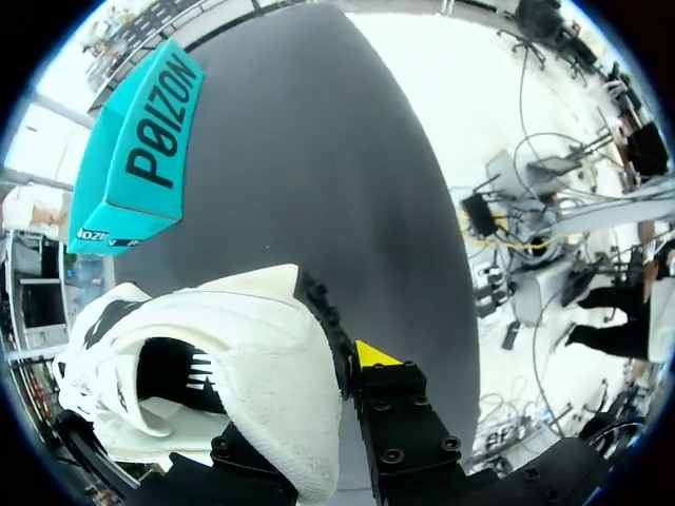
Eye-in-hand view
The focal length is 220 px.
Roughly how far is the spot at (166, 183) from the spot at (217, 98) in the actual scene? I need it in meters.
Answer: Somewhere around 0.208 m.
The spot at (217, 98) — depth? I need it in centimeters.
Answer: It's 30.8 cm away.
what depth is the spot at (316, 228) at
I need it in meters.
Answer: Around 0.274 m.
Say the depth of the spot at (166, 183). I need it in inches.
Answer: 10.4 in from the camera.
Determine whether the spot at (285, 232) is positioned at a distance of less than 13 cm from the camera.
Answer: No.
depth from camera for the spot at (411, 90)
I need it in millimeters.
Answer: Depth: 1001 mm.
